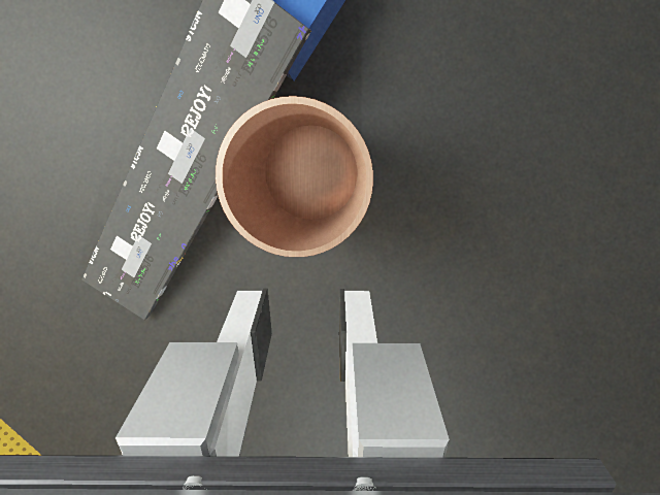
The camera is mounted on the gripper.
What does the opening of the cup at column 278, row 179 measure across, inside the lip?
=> 72 mm
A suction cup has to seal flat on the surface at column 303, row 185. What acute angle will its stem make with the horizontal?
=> 90°
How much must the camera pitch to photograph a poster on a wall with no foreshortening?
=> 76°
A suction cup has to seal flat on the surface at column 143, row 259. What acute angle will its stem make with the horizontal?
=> 79°
